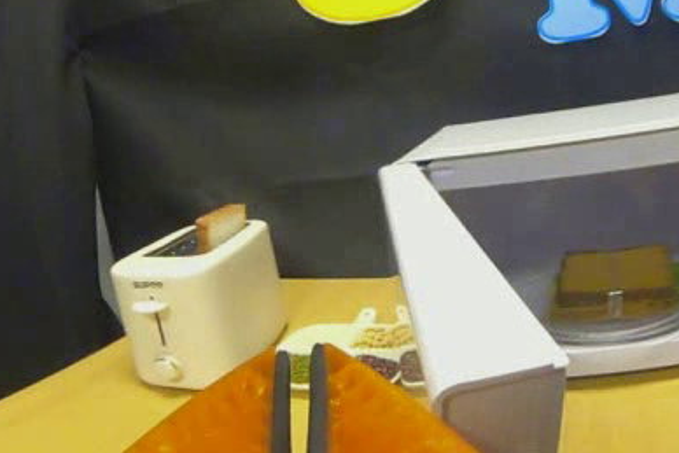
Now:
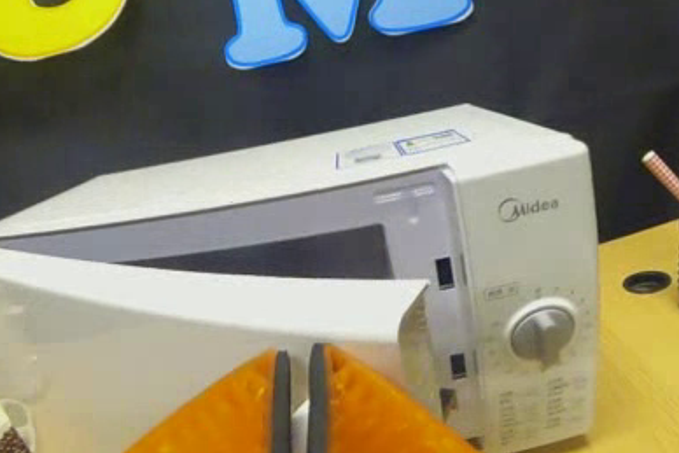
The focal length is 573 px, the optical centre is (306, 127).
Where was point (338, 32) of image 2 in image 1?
[636, 16]
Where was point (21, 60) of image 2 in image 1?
[340, 23]
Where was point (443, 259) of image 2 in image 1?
out of view
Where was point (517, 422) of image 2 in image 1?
out of view
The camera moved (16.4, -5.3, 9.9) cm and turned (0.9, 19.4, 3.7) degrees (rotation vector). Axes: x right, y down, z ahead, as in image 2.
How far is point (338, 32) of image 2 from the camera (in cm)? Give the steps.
Match in image 1: (636, 16)
Lens distortion: too large to triangulate
Depth by eye ≈ 72.2 cm
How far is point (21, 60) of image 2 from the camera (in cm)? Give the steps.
Match in image 1: (340, 23)
Lens distortion: too large to triangulate
Depth by eye ≈ 77.3 cm
